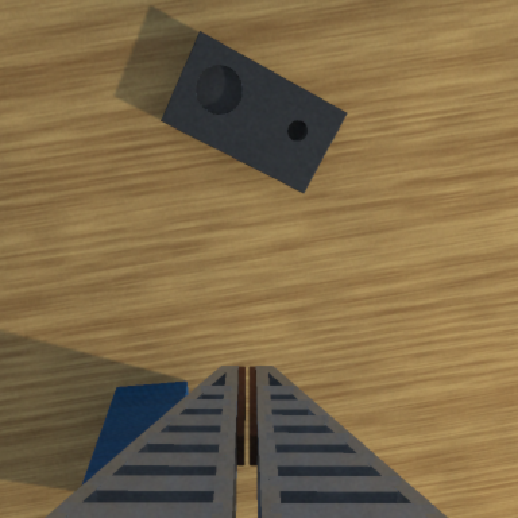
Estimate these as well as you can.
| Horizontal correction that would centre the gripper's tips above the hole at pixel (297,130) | 7 centimetres |
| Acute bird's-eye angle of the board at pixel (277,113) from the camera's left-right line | 27 deg |
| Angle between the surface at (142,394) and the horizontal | 90 deg |
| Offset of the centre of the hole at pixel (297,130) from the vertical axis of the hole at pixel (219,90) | 3 centimetres |
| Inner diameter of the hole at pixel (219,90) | 2 centimetres |
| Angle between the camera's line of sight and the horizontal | 71 deg |
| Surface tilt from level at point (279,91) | 0 deg |
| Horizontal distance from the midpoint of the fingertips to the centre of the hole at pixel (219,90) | 8 centimetres |
